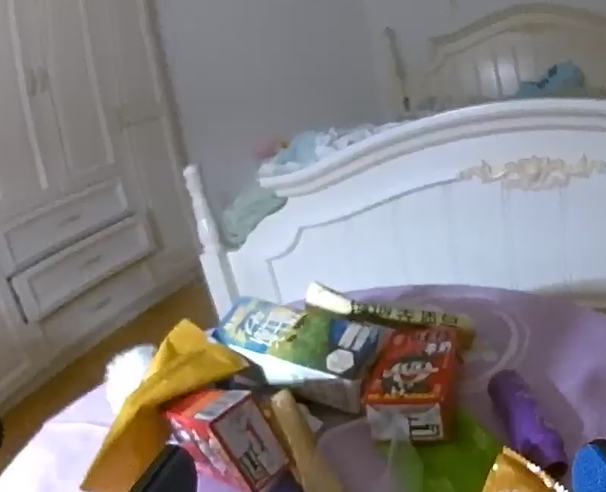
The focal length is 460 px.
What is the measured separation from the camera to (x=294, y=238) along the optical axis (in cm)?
128.0

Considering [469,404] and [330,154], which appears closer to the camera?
[469,404]

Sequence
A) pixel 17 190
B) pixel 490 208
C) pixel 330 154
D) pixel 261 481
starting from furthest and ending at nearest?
1. pixel 17 190
2. pixel 330 154
3. pixel 490 208
4. pixel 261 481

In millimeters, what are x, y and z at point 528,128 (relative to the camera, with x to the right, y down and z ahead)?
(453, -262, 873)

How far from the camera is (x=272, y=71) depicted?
294.1 cm

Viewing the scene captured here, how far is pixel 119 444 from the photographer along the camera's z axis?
253 mm

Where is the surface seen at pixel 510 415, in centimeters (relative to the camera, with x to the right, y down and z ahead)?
(11.4, 9.3, 22.8)

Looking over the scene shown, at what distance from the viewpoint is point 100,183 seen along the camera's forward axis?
2320 millimetres

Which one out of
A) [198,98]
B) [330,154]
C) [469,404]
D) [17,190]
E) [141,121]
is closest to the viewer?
[469,404]

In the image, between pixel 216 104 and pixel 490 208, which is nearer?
pixel 490 208

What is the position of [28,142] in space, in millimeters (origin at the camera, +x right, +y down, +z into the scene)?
(-1344, -550, 1956)

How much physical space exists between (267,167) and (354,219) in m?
0.34

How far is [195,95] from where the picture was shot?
2.84 metres

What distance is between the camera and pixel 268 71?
293.2 cm

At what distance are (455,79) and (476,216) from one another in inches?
82.70

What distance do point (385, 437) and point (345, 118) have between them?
3.07 metres

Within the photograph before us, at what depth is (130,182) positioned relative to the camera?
248.4cm

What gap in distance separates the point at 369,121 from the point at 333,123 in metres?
0.24

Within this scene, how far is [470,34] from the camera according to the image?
2611mm

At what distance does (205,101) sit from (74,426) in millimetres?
2755

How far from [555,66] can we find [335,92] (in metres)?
1.44

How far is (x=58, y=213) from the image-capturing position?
209.2 cm

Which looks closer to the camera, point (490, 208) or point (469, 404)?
point (469, 404)
